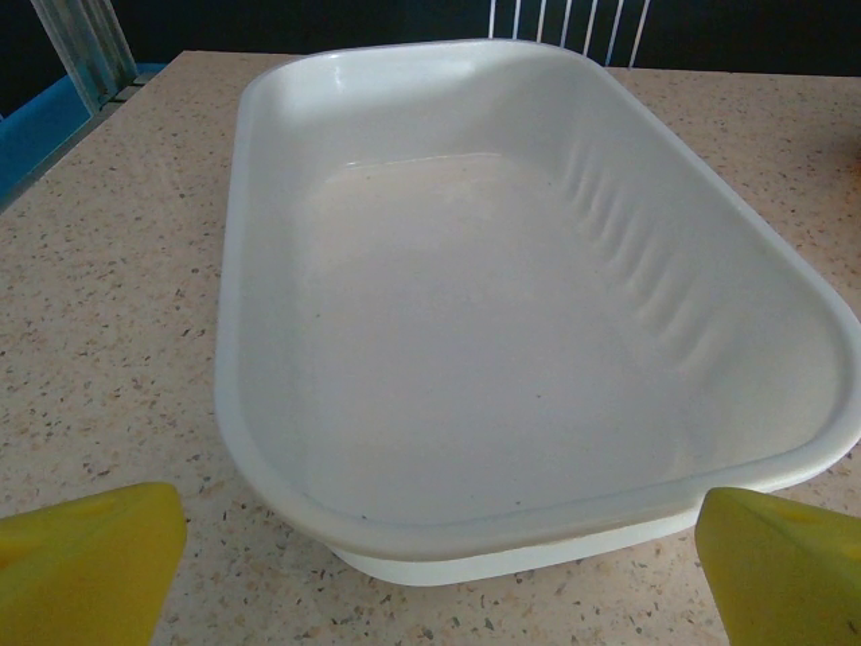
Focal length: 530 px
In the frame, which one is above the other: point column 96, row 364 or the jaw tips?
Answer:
In the frame, point column 96, row 364 is above the jaw tips.
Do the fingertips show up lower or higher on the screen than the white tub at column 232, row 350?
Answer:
The fingertips are lower in the photo.
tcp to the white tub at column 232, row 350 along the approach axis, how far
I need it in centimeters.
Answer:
That'd be 4.1 cm.
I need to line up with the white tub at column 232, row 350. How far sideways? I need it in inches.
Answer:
I'd say 2.0 in to the left.
